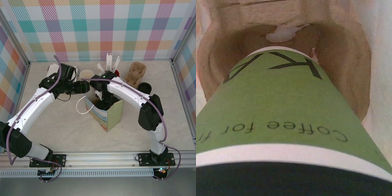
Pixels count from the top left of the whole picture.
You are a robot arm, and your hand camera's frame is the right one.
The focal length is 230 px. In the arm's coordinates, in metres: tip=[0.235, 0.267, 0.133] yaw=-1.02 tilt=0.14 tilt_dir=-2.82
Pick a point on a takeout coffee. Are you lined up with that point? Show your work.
Takeout coffee: pixel (270, 123)
Where the gripper would land: (274, 57)
Offset right in the picture ≈ 0.001 m
Offset up in the picture ≈ 0.037 m, after correcting for the viewing angle (in raw pixels, the point is below the landing spot)
Picture right, in the arm's axes = (cos(yaw), sin(yaw)) = (cos(-1.02), sin(-1.02)) = (0.523, -0.852)
Picture up, in the arm's axes = (-sin(yaw), cos(yaw)) = (0.852, 0.523)
Move = offset right × picture right + offset up × picture up = 0.001 × (0.523, -0.852) + 0.037 × (0.852, 0.523) = (0.032, 0.018) m
New position = tip + move = (0.235, 0.267) + (0.032, 0.018) = (0.267, 0.285) m
Distance to move = √(0.032² + 0.018²) = 0.037 m
Lined up (within 0.02 m)? 0.037 ≥ 0.02, so no
